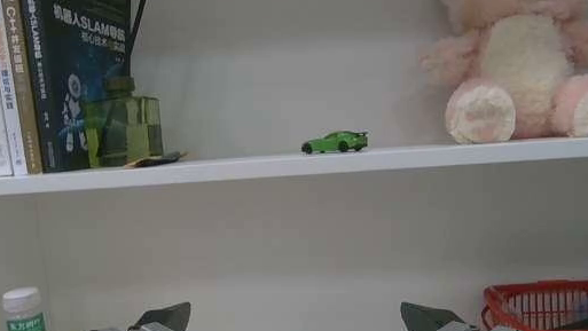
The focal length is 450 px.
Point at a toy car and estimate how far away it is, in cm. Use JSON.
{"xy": [335, 143], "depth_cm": 52.5}
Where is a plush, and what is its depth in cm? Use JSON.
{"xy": [524, 47], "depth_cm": 53.8}
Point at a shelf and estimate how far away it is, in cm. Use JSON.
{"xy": [250, 170], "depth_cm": 47.4}
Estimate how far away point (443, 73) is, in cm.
57.5
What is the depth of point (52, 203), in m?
0.748
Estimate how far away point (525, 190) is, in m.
0.688
